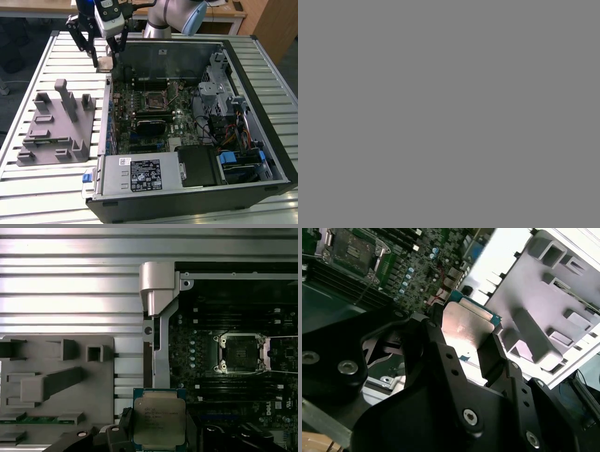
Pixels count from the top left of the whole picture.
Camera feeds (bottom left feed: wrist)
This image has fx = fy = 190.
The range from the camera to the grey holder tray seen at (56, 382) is 25cm.
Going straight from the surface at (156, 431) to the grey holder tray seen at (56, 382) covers 17cm.
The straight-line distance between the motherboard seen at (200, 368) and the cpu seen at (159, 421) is 21cm.
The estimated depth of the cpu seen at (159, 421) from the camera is 15cm.
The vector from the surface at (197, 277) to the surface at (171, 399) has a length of 13cm.
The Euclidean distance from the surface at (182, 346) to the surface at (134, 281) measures 16cm.
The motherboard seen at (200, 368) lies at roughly 34cm from the camera.
